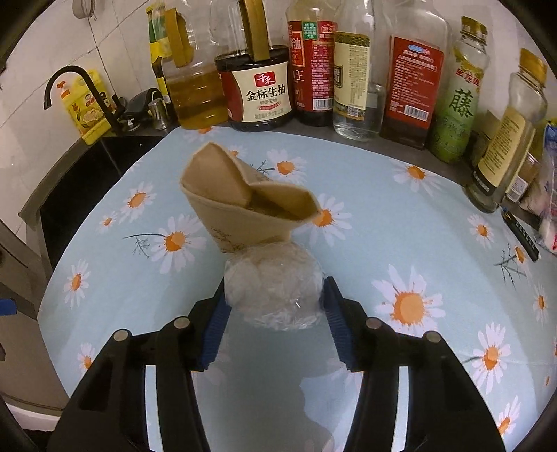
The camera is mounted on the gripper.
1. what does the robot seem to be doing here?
It looks like the black gripper is picking up or holding a clear, crumpled-looking plastic item over the table.
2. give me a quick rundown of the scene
A black two-fingered gripper reaches in from the bottom over a light blue surface printed with white daisies, with a clear shiny plastic item between its fingers and a bent tan piece just beyond it. A row of bottles and jars, some with red labels, stands along the back edge. At the left there's a dark area with a curved black faucet-like fixture and a yellow package nearby.
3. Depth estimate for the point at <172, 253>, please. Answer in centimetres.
17.7 cm
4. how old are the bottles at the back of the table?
The photo can't tell me how old the bottles are.
